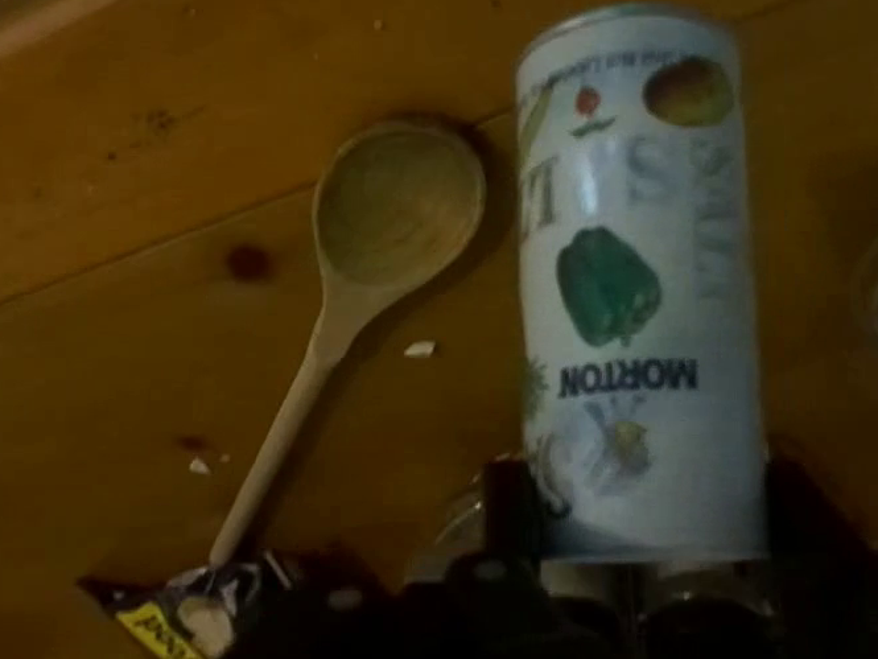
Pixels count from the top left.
Prompt: If you flipped this picture across its vertical axis, on which side of the wooden spoon at <378, 246> would the white bottle at <639, 272> be: right or left?
Response: Left.

Prompt: If you scanned the image starting at its left edge, which would you reach last, the wooden spoon at <378, 246> or the white bottle at <639, 272>?
Response: The white bottle.

Prompt: Rebuilding this photo as paper cutout layers, should the wooden spoon at <378, 246> be placed in front of the white bottle at <639, 272>?
Response: No.

